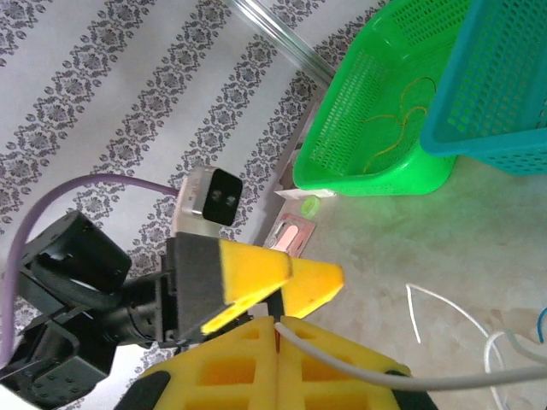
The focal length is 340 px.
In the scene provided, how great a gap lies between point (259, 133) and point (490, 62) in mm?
516

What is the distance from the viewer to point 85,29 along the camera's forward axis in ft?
2.06

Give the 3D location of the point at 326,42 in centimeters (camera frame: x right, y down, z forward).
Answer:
(12.2, -38.1, 76.6)

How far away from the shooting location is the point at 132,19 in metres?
0.66

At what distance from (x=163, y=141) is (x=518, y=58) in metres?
0.60

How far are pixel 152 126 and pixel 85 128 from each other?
124 mm

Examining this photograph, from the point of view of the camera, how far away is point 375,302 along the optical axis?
0.42 meters

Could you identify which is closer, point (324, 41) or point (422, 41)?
point (422, 41)

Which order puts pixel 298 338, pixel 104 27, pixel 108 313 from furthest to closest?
pixel 104 27 > pixel 108 313 > pixel 298 338

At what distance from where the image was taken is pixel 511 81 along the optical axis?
37.0 cm

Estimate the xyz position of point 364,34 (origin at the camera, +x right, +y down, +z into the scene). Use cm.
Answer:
(16.7, -32.1, 61.4)

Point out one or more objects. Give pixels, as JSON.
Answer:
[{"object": "white strand", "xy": [419, 383]}]

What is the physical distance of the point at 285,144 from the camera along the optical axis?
835 mm

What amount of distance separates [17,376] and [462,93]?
480 millimetres

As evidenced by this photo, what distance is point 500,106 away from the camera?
36.3cm

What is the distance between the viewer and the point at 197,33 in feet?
2.37

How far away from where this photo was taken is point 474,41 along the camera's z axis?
360 mm

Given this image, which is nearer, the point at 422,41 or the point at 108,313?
the point at 108,313
